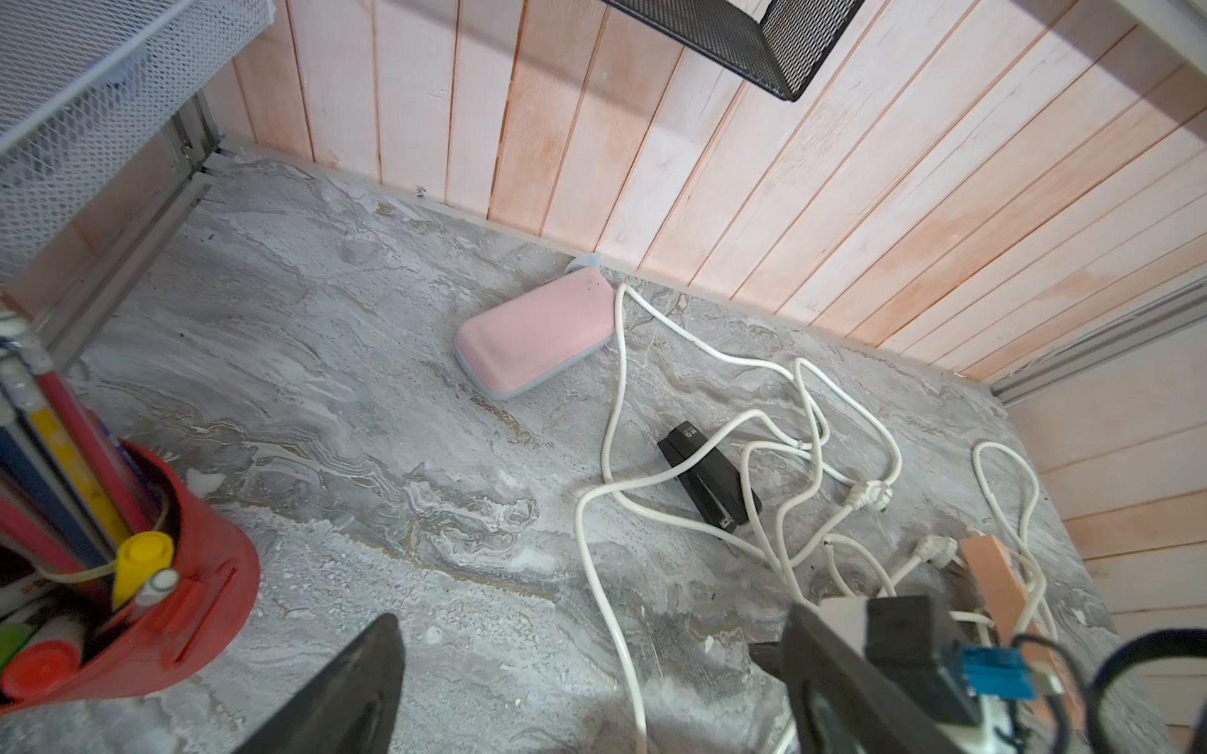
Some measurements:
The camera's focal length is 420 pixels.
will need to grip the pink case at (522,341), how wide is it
about 73 mm
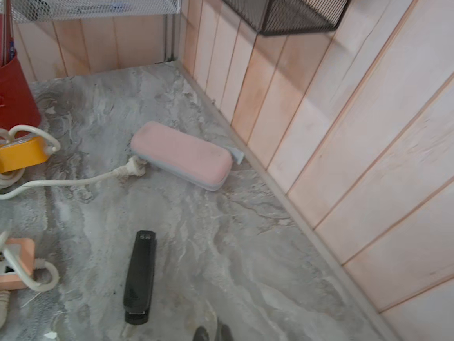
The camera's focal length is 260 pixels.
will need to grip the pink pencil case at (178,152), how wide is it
about 70 mm
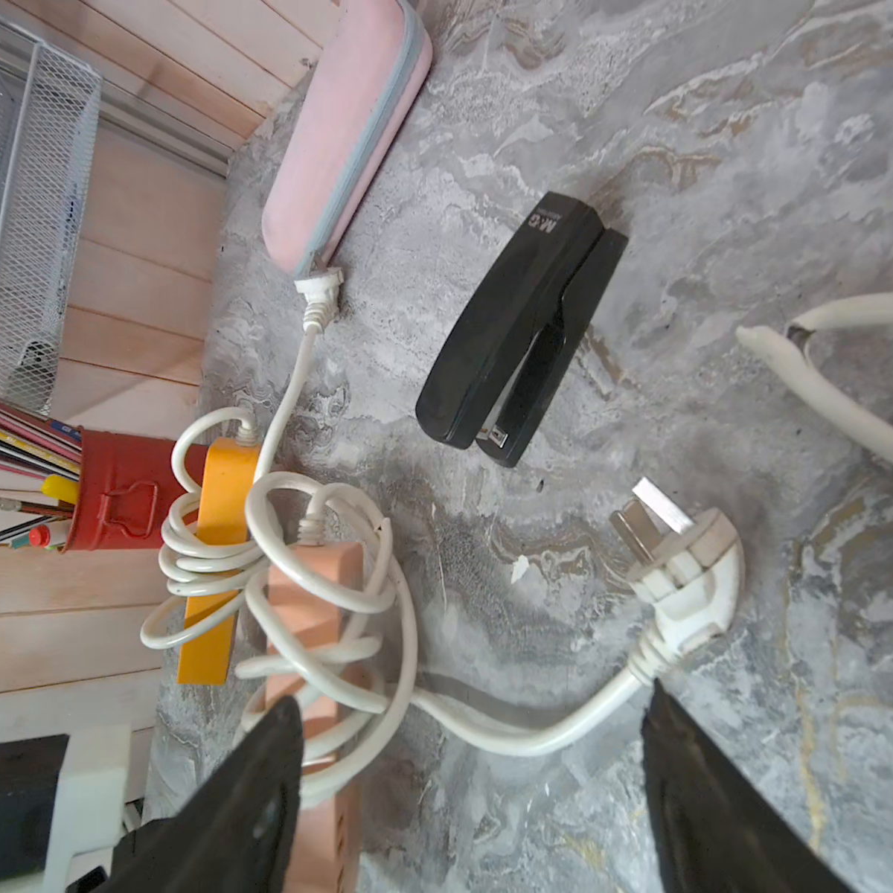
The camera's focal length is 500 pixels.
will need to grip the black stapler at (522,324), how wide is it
about 46 mm
